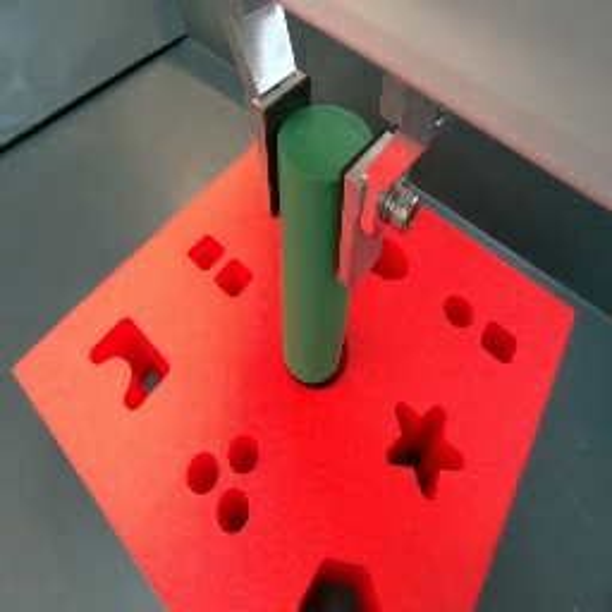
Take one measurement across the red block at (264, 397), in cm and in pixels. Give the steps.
True size ≈ 24.8 cm
Opposite edges: (57, 327), (514, 483)
Size in pixels = sqrt((514 - 57)^2 + (483 - 327)^2) = 483 px
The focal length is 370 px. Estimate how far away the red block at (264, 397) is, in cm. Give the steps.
Distance = focal length * true size / size in pixels = 370 * 24.8 / 483 = 19.0 cm
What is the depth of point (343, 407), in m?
0.192
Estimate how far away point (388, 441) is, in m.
0.184
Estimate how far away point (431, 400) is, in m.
0.194
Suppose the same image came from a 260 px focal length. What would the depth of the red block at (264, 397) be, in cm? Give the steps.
Distance = focal length * true size / size in pixels = 260 * 24.8 / 483 = 13.3 cm
